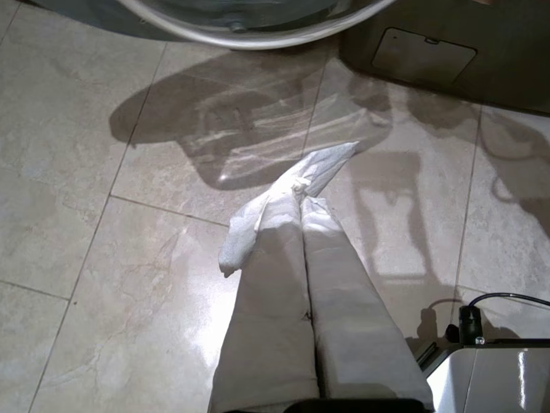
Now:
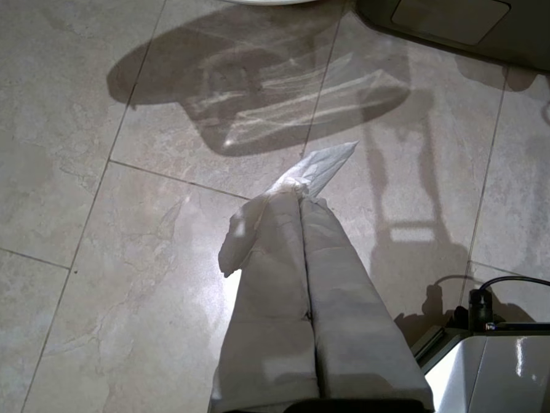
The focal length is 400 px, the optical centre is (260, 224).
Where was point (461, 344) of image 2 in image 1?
[451, 357]
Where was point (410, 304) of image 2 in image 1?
[404, 328]
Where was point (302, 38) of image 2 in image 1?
[291, 81]
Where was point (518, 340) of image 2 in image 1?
[502, 355]
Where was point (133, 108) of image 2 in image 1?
[134, 146]
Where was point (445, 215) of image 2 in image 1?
[431, 241]
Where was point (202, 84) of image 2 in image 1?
[198, 123]
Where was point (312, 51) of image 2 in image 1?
[300, 93]
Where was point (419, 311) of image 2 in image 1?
[414, 334]
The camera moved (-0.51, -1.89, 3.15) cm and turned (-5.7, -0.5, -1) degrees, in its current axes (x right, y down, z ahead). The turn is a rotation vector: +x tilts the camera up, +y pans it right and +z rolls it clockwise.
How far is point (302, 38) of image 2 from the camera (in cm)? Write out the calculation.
Match in image 1: (291, 81)
Lens distortion: small
Without the rotation = (291, 81) rotated by (5.7, 0.5, 1) degrees = (299, 35)
Parallax in x = 299 − 302 = -3 px, too small to triangulate
Depth ≈ 77.2 cm
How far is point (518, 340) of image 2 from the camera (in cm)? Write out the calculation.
Match in image 1: (502, 355)
Lens distortion: too large to triangulate
Depth ≈ 45.0 cm
